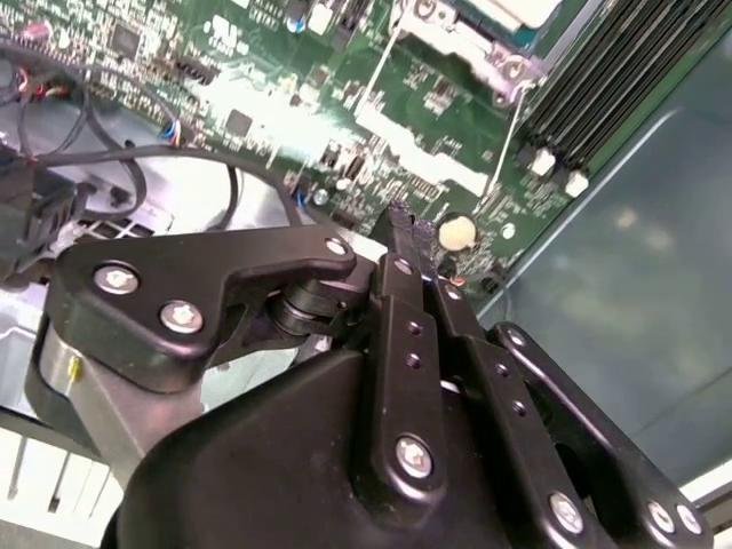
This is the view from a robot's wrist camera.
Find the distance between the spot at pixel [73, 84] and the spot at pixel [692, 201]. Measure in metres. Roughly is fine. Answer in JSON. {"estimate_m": 0.27}
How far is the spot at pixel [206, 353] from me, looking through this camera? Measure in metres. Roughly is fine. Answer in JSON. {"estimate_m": 0.07}
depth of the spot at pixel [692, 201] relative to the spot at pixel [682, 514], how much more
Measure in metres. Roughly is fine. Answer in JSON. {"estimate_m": 0.09}
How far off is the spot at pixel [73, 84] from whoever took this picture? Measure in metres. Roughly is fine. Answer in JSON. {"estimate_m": 0.21}
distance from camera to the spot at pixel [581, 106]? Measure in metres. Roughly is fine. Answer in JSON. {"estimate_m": 0.20}
